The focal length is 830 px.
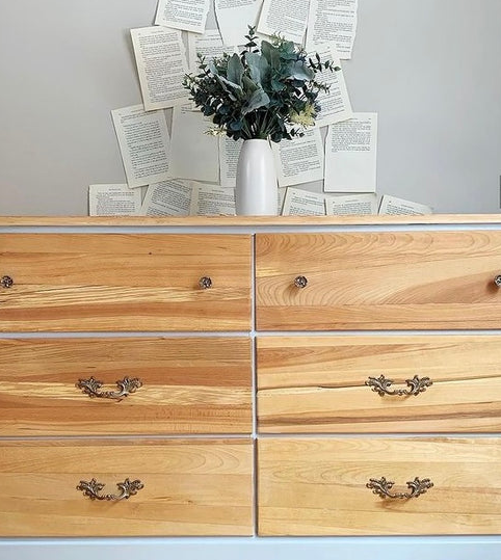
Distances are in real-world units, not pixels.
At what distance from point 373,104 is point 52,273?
40.2 inches

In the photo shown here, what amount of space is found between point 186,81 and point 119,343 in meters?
0.81

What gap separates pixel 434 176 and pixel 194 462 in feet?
3.41

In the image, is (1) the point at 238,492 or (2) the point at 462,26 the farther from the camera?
(2) the point at 462,26

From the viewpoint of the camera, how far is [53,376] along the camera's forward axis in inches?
66.3

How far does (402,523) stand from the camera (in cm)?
169

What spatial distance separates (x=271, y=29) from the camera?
2.22m

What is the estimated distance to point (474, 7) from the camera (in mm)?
2215

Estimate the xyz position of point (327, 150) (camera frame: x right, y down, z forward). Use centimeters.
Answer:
(21, -35, 223)

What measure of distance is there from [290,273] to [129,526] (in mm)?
613

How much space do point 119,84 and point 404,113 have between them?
0.77 m

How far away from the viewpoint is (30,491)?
1690mm

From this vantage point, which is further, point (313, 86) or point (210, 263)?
point (313, 86)

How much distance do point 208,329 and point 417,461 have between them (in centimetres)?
50

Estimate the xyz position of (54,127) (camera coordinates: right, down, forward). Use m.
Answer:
(-0.52, -0.41, 2.23)

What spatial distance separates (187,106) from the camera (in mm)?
2223

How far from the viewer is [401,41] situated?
7.28ft

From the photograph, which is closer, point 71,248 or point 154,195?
point 71,248

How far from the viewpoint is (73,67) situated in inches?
87.7

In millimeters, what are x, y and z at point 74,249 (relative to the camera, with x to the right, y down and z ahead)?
(-354, -60, 1674)

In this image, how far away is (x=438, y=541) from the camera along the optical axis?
1.69 m
